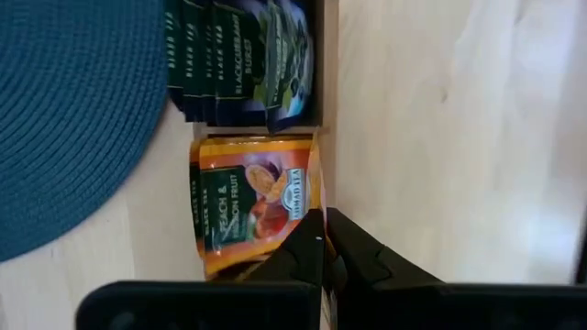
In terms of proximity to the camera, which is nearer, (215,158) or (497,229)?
(215,158)

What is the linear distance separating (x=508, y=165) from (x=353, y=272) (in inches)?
9.18

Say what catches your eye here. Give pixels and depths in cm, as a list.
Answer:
- tea [240, 60]: 14.5 cm
- orange sachet [252, 203]: 16.7 cm

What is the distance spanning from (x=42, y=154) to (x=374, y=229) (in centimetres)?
24.6

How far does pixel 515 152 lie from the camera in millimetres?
237

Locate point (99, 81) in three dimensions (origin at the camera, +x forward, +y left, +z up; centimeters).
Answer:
(19.6, 13.2, 5.8)

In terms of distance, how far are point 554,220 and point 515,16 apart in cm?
17.3

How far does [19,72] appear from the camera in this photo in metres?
0.189

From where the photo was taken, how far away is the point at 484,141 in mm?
232

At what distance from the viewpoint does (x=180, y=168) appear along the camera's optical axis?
21.4cm

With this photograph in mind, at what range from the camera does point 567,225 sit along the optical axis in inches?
10.10

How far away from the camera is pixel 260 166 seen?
6.59 inches

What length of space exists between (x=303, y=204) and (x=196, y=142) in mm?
74

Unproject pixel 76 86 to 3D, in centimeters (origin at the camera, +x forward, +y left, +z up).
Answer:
(19.4, 14.5, 5.4)

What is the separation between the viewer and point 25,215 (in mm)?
207

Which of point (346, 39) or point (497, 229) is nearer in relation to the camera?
point (346, 39)

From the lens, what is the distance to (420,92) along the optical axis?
0.219 metres

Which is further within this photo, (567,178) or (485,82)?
(567,178)
